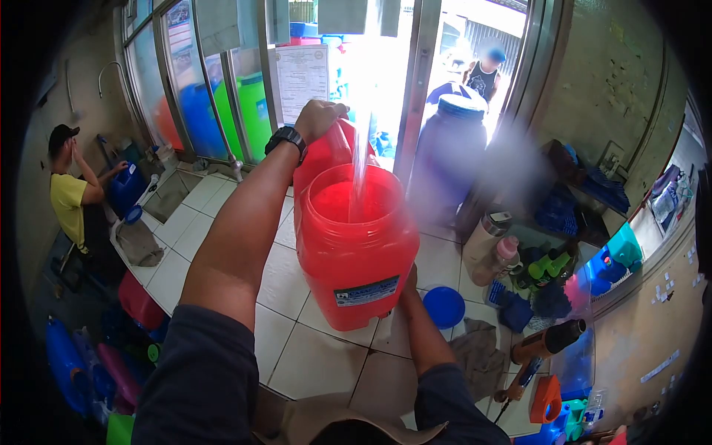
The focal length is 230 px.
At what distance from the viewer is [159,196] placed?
2.907ft

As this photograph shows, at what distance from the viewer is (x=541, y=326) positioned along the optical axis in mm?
509

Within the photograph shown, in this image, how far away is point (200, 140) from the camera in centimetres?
86.6

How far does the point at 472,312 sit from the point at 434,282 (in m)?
0.15

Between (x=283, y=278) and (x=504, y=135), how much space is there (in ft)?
2.35

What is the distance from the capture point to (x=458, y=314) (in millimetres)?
534

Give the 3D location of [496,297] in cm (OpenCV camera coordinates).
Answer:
(39.1, 23.2, 58.1)

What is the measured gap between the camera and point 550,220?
408 millimetres

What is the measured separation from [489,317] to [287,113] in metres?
0.89

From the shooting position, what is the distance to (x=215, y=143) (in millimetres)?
874

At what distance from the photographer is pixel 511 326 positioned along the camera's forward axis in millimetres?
521

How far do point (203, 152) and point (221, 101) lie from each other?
11.31 inches

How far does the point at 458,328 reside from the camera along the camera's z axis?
0.53 metres

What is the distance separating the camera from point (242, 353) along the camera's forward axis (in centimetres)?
13.5

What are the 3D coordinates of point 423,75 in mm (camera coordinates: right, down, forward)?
(141, -365, 472)

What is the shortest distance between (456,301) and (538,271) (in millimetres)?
289

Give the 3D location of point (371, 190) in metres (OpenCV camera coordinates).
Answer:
(0.005, -0.036, 0.270)
